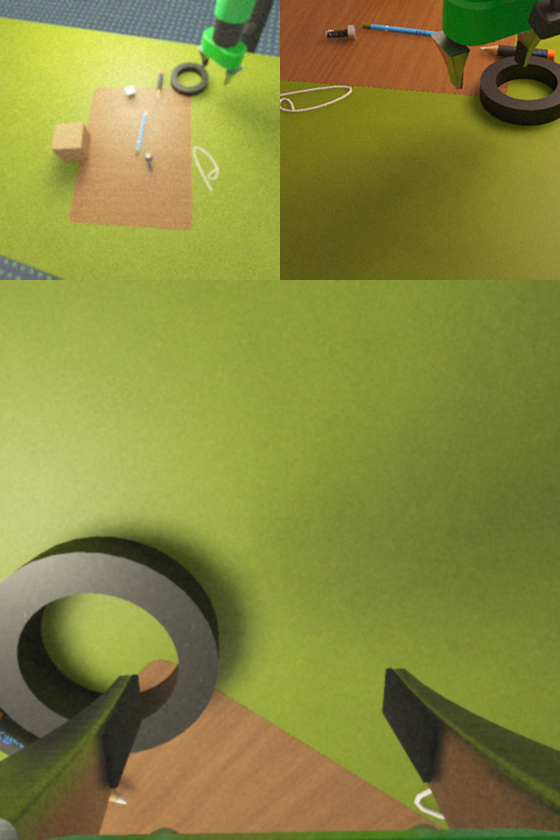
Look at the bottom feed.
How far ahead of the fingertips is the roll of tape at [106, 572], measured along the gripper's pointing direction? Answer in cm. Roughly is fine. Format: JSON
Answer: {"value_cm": 5}
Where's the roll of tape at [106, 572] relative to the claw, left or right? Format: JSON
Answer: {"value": "left"}
